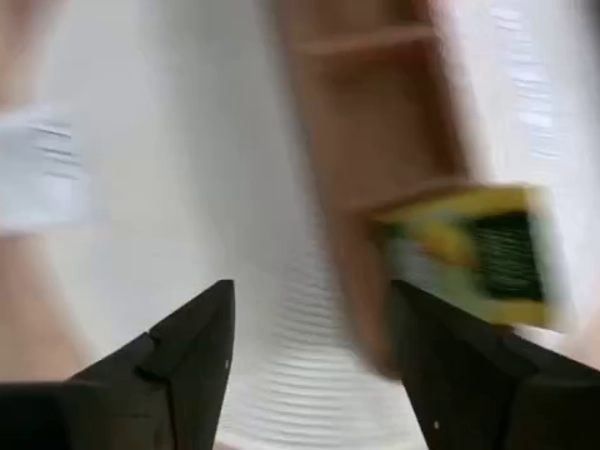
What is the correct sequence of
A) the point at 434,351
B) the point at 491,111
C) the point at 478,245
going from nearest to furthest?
the point at 434,351 → the point at 478,245 → the point at 491,111

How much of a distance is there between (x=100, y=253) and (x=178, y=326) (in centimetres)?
17.1

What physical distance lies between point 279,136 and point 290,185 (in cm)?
2.9

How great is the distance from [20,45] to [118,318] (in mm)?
160

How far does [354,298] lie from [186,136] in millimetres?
129

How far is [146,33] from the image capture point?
0.227m

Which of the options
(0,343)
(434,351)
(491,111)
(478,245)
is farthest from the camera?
(491,111)

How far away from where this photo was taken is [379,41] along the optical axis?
200 mm

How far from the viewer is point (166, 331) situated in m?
0.073

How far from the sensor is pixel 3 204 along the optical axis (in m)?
0.214

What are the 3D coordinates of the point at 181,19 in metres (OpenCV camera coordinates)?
(-0.068, -0.118, 0.230)

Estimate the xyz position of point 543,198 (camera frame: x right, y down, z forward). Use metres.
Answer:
(0.155, -0.017, 0.268)

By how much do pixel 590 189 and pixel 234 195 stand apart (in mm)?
231

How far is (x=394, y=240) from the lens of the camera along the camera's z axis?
0.210 metres

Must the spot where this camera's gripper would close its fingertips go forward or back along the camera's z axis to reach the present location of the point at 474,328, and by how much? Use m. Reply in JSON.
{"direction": "back", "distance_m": 0.031}

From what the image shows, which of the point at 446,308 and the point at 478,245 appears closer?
the point at 446,308

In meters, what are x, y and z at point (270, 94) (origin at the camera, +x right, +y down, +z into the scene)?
(-0.017, -0.076, 0.238)

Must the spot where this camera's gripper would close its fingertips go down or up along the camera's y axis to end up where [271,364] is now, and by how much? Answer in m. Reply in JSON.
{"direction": "down", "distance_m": 0.062}

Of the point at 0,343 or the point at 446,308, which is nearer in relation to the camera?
the point at 446,308

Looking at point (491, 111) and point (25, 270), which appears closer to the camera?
point (25, 270)

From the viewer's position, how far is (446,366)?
0.253ft

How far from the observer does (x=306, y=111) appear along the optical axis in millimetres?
199

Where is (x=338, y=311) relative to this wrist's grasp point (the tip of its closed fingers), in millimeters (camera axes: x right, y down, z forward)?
(17, 32, 133)

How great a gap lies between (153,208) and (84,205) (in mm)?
37

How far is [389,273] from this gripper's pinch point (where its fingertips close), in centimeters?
10.8

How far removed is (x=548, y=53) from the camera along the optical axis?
0.884 ft

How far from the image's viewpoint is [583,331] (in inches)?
10.73
